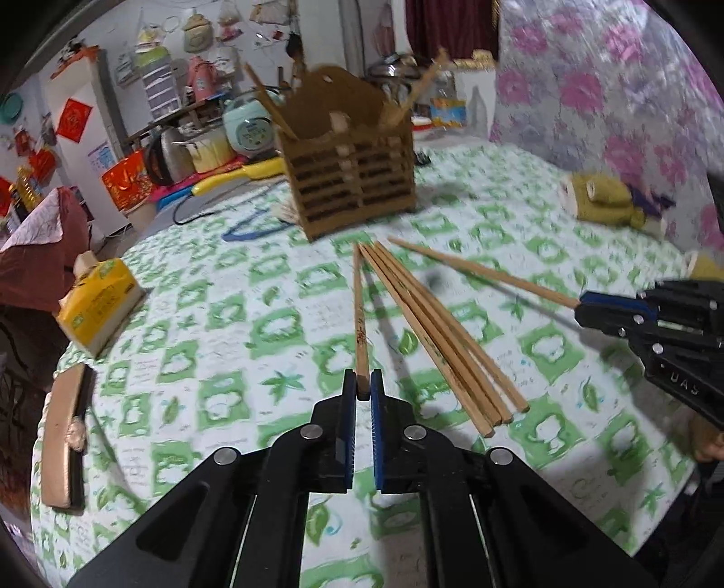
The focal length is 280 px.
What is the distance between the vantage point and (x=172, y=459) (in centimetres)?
13.7

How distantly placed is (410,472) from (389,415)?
0.025 metres

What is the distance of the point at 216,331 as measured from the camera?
22.2 centimetres

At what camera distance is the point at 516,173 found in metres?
0.410

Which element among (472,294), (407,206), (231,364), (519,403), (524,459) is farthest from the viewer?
(407,206)

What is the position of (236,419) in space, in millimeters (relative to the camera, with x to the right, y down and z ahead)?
(-84, 74, 161)

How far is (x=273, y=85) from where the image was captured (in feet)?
5.371

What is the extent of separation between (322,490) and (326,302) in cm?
17.7

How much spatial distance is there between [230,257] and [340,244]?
0.138m

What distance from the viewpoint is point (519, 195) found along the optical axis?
34.5 centimetres

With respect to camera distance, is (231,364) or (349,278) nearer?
(231,364)

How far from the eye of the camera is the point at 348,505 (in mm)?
119

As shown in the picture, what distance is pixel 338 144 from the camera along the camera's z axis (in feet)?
0.806

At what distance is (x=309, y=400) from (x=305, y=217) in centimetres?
20.0

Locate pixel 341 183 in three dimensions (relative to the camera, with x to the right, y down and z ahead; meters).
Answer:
(-0.024, -0.134, 0.279)

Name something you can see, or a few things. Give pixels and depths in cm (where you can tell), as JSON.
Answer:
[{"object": "green-and-white tablecloth", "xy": [217, 316], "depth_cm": 23.6}, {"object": "single chopstick", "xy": [361, 316]}, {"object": "slatted wooden holder", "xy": [356, 181], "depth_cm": 28.1}, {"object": "yellow tissue pack", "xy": [100, 307]}, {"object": "yellowish-green cloth", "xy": [602, 203]}]

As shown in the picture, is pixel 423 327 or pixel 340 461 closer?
pixel 340 461

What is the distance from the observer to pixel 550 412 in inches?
5.39
